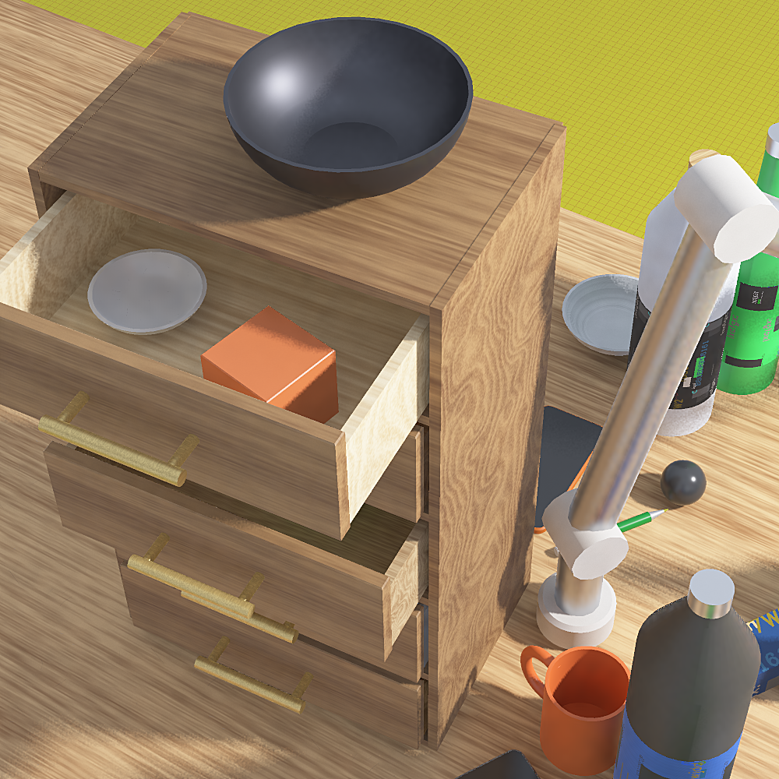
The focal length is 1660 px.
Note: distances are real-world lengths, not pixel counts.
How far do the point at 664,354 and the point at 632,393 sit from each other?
48mm

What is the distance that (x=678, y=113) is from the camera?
123.58 inches

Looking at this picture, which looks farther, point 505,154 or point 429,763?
point 429,763

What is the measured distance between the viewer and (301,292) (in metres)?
1.160

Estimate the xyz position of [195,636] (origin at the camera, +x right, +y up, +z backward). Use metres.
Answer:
(-0.166, -0.212, -1.427)

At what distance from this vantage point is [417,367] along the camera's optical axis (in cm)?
104.5

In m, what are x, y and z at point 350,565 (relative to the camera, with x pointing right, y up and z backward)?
(-0.027, -0.121, -1.145)

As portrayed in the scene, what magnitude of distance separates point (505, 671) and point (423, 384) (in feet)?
1.495

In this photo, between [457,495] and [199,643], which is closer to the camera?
[457,495]

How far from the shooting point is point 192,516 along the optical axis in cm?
118.4

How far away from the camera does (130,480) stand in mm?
1199

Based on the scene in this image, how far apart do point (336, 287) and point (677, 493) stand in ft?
1.669

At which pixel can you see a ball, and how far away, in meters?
[683, 482], 1.533 meters

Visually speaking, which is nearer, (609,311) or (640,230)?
(609,311)

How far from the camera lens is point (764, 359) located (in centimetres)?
162.1

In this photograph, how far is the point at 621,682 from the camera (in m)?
1.359

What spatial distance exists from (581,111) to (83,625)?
193.0cm

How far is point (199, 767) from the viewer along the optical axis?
1.385 meters
